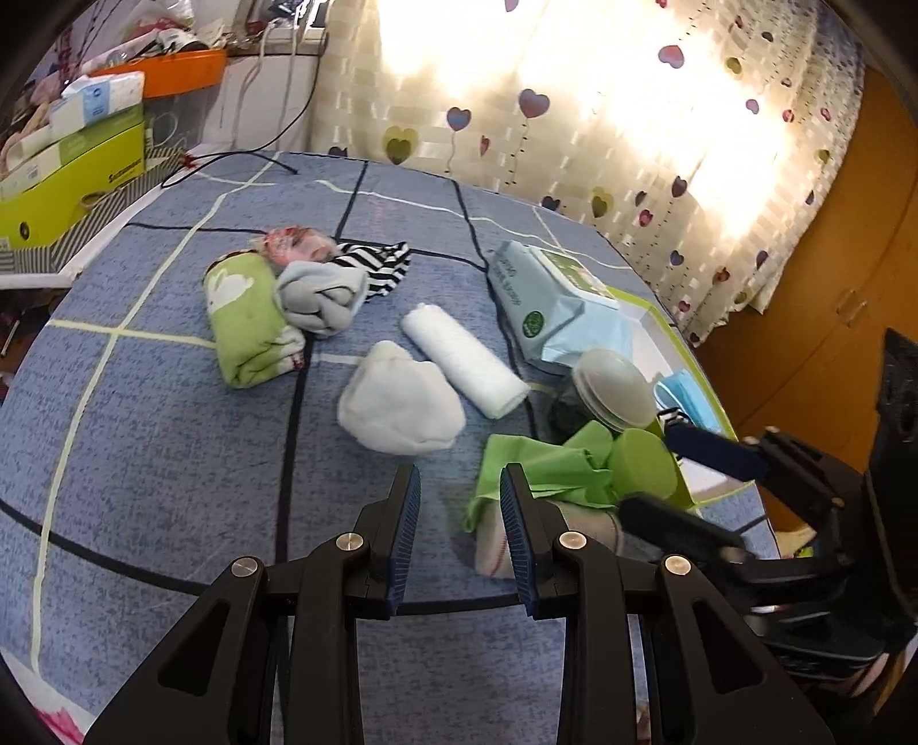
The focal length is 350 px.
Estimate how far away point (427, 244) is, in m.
0.369
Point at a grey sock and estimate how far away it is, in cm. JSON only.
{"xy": [322, 298], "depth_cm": 19.2}
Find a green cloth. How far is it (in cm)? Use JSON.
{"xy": [545, 465], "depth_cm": 17.7}
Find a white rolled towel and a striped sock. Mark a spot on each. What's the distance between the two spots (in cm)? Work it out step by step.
White rolled towel: pixel (465, 359), depth ≈ 24.9 cm
Striped sock: pixel (379, 267), depth ≈ 26.7 cm
Difference in the image plane ≈ 10.2 cm
Depth difference = 26.7 - 24.9 = 1.8 cm
Straight-line distance = √(difference in the image plane² + depth difference²) = √(10.2² + 1.8²) = 10.4 cm
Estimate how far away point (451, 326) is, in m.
0.263
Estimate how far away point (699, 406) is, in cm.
30.6
